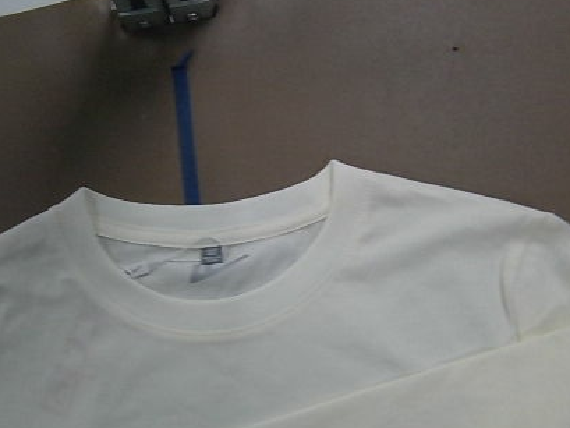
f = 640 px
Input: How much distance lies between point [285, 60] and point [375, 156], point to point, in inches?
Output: 3.6
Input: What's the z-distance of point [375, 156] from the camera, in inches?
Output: 16.7
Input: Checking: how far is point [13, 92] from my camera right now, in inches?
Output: 17.4
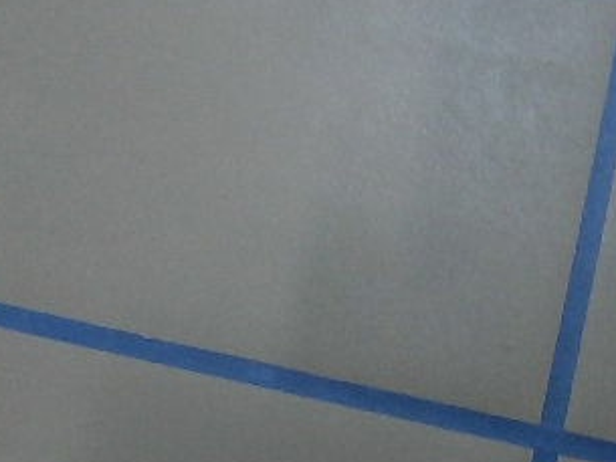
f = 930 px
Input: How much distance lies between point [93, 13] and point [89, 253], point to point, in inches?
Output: 4.3
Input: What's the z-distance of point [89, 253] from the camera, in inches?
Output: 15.9
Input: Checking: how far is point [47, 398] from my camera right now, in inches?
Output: 15.3
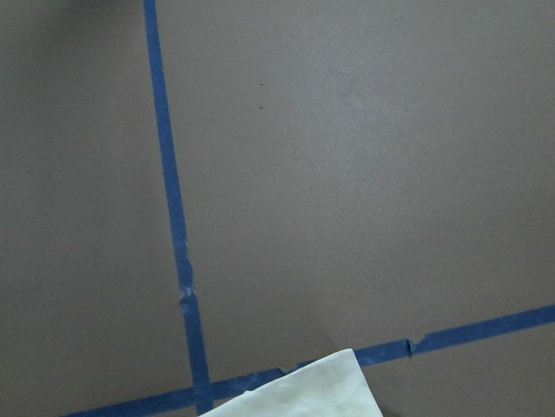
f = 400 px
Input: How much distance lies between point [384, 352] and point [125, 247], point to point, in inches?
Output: 7.0
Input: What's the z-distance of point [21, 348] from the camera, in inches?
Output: 9.7
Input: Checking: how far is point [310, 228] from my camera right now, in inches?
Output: 10.6
